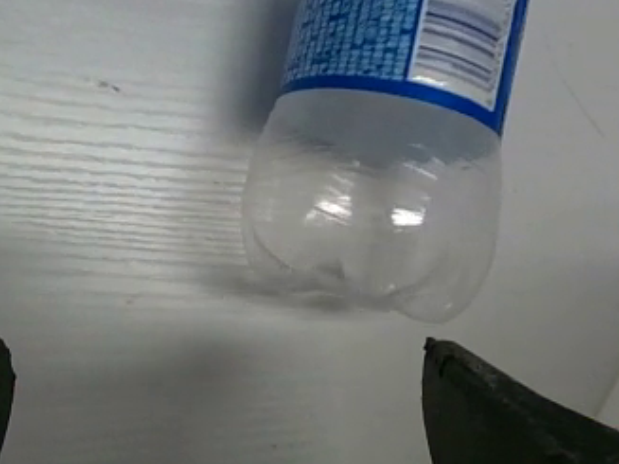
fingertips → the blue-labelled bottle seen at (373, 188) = 2 inches.
